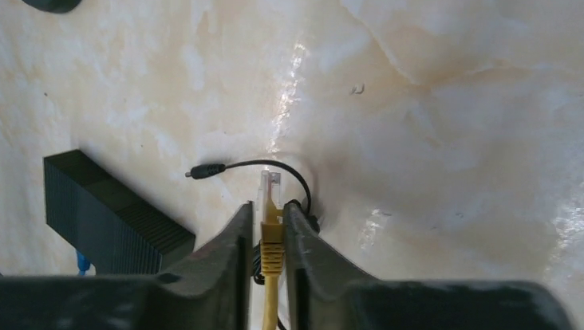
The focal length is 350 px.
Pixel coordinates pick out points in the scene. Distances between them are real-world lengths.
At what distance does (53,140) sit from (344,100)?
27.7 cm

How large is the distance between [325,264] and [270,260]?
6.4 centimetres

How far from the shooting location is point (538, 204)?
0.126m

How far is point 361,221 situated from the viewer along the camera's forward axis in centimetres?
16.3

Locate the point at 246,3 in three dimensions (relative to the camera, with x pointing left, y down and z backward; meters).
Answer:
(0.022, -0.078, -0.164)

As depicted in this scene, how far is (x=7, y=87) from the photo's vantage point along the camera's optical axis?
0.317 m

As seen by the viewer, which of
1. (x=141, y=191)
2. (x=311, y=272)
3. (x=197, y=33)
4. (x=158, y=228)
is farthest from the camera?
(x=141, y=191)

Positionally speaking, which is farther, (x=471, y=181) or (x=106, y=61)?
(x=106, y=61)

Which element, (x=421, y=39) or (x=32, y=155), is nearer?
(x=421, y=39)

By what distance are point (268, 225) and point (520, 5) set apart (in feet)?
0.389

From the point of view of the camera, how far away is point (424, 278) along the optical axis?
154 millimetres

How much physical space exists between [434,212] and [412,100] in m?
0.047

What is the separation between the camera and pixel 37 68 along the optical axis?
11.05 inches

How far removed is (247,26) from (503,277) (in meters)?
0.156

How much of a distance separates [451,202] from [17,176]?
41.9 centimetres

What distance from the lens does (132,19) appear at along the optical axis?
0.206 m

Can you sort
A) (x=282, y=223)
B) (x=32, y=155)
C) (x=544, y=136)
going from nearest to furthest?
(x=544, y=136)
(x=282, y=223)
(x=32, y=155)

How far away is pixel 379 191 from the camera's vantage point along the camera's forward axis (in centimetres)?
15.5

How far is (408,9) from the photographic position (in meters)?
0.130

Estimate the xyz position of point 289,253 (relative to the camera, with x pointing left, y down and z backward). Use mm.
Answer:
(1, 25, -99)

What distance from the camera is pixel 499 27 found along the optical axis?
0.118m

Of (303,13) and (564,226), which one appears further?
(303,13)

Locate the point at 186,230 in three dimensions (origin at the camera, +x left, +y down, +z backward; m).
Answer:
(0.071, 0.044, -0.229)
